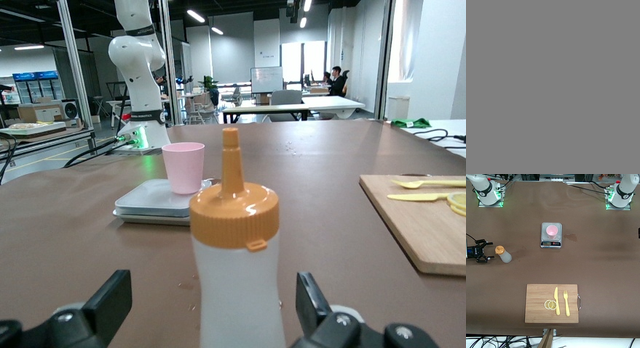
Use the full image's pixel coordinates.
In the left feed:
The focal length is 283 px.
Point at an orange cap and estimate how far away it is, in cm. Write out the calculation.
Position in the image: (234, 214)
Edges: (234, 127), (234, 248)
Apparent size = 248 - 127 = 121 px
Real size ≈ 6.5 cm
Distance = focal length · real size / apparent size = 283 · 6.5 / 121 = 15.2 cm
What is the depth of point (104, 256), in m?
0.401
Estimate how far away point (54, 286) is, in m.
0.343
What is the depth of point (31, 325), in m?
0.285
